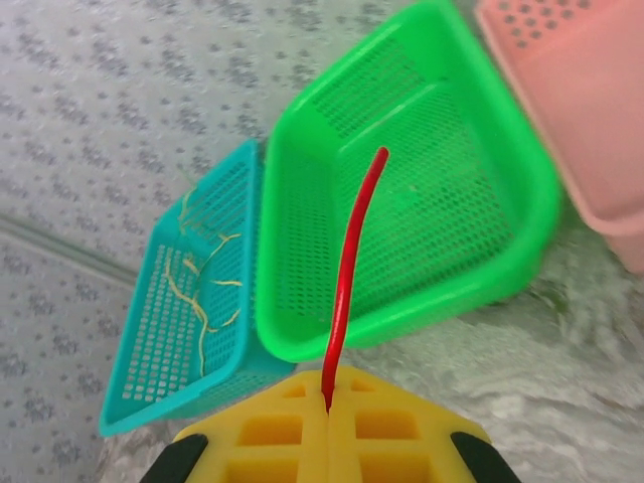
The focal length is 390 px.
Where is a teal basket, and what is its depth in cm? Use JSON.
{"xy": [157, 382], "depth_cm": 51.8}
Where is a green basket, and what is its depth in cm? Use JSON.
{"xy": [461, 221], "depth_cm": 37.4}
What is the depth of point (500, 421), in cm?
27.7
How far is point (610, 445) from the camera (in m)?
0.23
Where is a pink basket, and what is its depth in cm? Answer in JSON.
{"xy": [569, 55], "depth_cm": 37.9}
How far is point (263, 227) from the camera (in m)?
0.42
